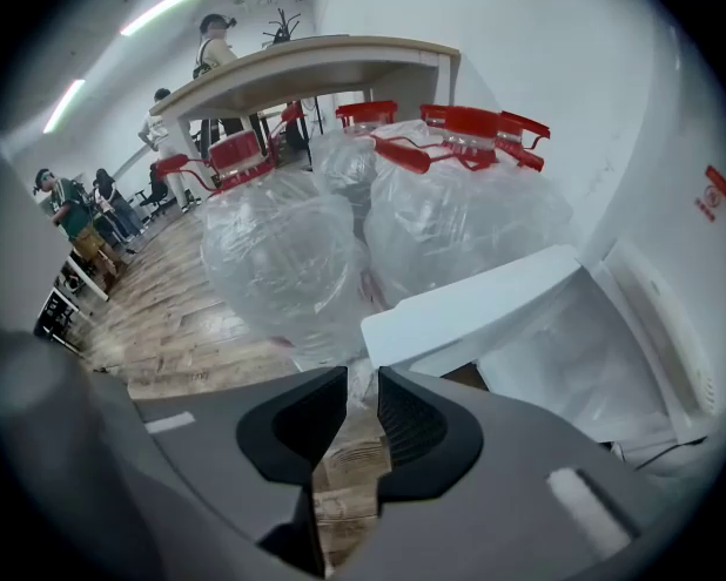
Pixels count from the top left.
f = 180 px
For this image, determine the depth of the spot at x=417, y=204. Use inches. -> 6.9
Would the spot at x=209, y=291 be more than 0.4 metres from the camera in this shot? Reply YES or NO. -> YES
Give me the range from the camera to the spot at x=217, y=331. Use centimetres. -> 62.2
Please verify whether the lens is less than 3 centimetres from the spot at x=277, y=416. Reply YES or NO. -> NO
